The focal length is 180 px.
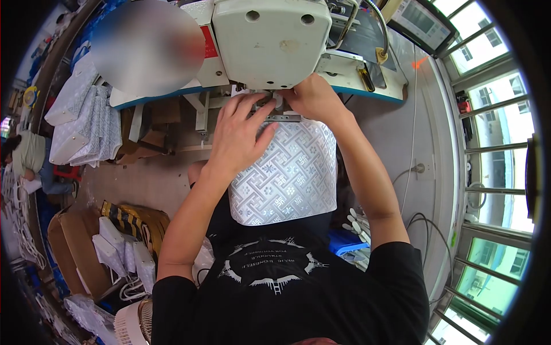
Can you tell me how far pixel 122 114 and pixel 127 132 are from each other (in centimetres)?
9.2

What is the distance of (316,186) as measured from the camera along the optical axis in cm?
38.9

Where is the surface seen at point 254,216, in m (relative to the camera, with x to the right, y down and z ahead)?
(-0.027, 0.074, 0.337)

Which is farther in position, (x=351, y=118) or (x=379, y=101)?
(x=379, y=101)

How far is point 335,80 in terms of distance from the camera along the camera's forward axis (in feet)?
1.574

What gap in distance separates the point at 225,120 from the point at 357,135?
0.232m

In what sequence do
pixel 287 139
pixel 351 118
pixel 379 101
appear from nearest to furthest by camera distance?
pixel 351 118 → pixel 287 139 → pixel 379 101

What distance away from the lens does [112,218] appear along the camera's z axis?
83.1 cm

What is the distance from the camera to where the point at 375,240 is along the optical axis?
0.284 metres

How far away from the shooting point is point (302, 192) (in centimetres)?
37.0

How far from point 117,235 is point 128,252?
5.57 inches

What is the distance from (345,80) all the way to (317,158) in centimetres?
33.6

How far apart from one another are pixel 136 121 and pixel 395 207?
3.199 feet

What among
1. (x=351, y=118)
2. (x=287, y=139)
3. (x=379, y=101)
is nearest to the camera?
(x=351, y=118)

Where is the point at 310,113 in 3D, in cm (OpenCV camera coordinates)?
(6.9, -10.5, 27.4)

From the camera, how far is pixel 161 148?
3.315 ft

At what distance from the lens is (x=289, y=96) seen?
1.005ft

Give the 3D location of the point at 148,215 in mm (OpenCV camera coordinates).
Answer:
(-789, 246, 954)

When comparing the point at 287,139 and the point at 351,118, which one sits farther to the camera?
the point at 287,139

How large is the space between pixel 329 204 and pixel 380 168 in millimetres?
183

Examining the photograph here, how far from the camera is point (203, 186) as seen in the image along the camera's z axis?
29.8 centimetres

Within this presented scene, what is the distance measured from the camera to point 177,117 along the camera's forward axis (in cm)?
94.4
